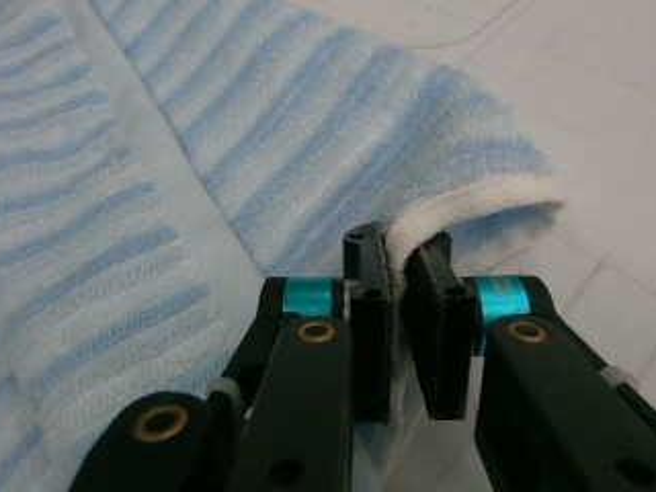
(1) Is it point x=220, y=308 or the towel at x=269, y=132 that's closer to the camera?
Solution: point x=220, y=308
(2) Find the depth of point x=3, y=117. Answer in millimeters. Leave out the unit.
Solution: 165
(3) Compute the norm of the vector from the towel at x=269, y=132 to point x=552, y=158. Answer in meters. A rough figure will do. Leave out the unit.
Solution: 0.08
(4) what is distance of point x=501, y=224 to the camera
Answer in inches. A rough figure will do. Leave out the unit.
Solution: 4
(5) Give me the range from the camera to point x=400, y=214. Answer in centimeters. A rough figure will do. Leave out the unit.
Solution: 9
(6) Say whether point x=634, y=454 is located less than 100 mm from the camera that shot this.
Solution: yep
